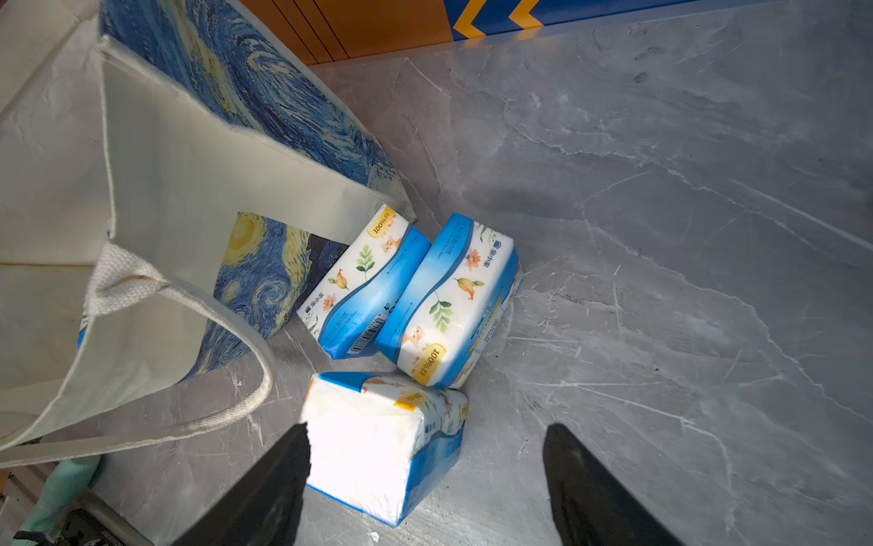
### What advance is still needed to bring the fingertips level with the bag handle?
7.2 cm

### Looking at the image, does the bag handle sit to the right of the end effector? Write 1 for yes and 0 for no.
0

